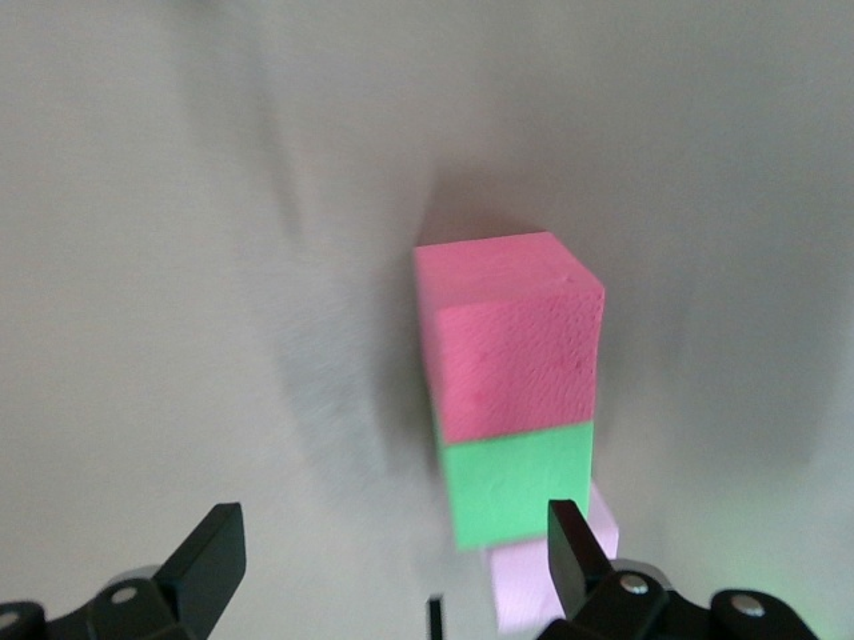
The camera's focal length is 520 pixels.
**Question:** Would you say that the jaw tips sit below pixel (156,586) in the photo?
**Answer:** no

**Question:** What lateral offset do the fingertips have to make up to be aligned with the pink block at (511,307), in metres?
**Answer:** 0.036 metres right

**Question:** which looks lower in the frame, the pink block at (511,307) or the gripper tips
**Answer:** the gripper tips

